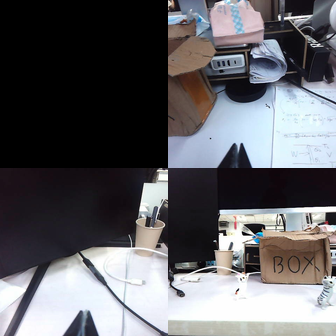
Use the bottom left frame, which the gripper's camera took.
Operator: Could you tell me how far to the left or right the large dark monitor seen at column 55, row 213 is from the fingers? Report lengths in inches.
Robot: 3.0 in left
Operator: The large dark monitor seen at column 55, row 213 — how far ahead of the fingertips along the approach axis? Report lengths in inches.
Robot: 9.1 in
